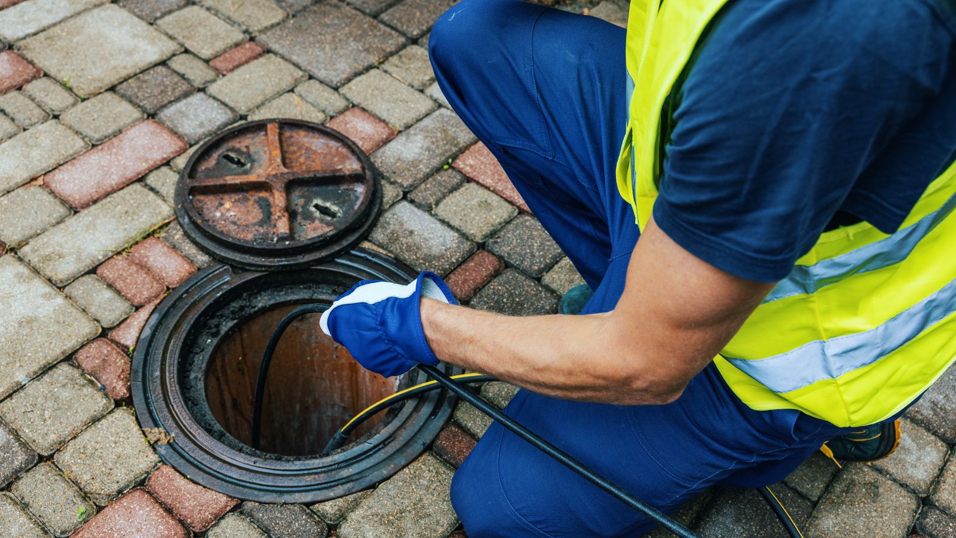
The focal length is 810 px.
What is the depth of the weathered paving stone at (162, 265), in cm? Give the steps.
Opposite edges: (138, 243), (186, 279)
True size ≈ 20.5 cm
Apparent size = sqrt((186 - 138)^2 + (279 - 243)^2) = 60 px
Distance from the camera = focal length * true size / apparent size = 810 * 20.5 / 60 = 276.8 cm
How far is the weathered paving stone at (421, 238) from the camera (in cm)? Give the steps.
Opposite edges: (381, 214), (459, 264)
True size ≈ 32.9 cm
Apparent size = sqrt((459 - 381)^2 + (264 - 214)^2) = 93 px
Distance from the camera = focal length * true size / apparent size = 810 * 32.9 / 93 = 286.5 cm
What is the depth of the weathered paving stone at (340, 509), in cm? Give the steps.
Opposite edges: (309, 507), (371, 490)
True size ≈ 18.0 cm
Apparent size = sqrt((371 - 309)^2 + (507 - 490)^2) = 64 px
Distance from the camera = focal length * true size / apparent size = 810 * 18.0 / 64 = 227.8 cm
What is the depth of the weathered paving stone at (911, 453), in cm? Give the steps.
Opposite edges: (873, 462), (925, 495)
True size ≈ 18.8 cm
Apparent size = sqrt((925 - 873)^2 + (495 - 462)^2) = 62 px
Distance from the camera = focal length * true size / apparent size = 810 * 18.8 / 62 = 245.6 cm
